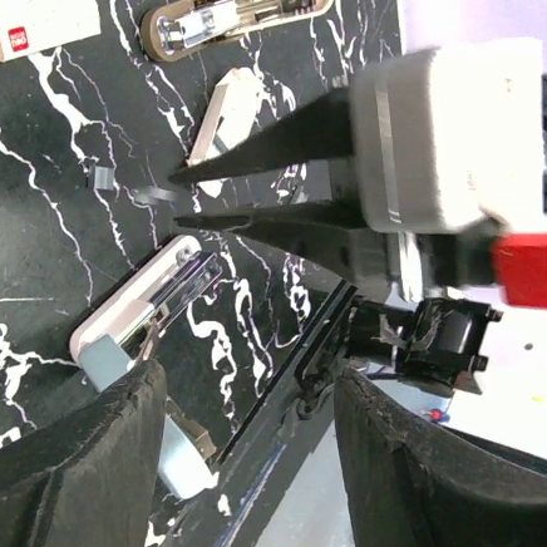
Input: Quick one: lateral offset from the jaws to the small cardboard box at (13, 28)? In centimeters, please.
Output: left: 9.3 cm
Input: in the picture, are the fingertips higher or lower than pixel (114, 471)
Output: higher
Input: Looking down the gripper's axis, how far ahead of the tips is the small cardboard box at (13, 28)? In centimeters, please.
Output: roughly 13.6 cm
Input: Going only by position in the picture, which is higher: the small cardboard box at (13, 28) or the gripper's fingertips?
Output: the small cardboard box at (13, 28)
